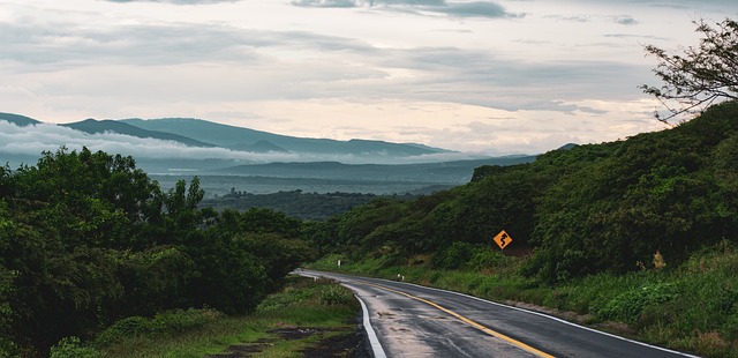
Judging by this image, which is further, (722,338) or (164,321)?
(164,321)

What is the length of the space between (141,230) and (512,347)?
44.5 feet

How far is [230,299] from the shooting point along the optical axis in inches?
1130

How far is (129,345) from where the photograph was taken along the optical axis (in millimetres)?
17609

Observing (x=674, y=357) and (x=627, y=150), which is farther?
(x=627, y=150)

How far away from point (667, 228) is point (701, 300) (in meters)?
9.81

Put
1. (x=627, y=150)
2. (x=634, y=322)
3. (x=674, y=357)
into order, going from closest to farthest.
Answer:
1. (x=674, y=357)
2. (x=634, y=322)
3. (x=627, y=150)

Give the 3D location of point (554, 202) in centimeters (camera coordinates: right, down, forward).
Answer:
(1028, 131, 4456)

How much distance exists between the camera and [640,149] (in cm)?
3634

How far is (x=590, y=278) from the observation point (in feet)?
100

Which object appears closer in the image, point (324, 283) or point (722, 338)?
point (722, 338)

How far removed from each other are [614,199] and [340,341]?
20.7 meters

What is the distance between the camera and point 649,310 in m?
20.3

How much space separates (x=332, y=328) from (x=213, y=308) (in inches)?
321

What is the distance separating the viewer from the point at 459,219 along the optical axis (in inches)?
2830

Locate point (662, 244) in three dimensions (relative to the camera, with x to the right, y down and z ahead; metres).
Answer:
(10.68, 2.37, 29.19)

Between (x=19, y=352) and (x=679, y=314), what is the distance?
48.9ft

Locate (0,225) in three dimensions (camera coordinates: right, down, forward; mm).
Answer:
(-6641, 842, 14461)

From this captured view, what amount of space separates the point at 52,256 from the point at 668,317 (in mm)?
14340

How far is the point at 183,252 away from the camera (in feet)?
83.4

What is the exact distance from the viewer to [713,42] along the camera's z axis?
28453mm

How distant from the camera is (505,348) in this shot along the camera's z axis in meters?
15.6

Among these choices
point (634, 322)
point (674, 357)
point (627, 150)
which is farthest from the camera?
point (627, 150)
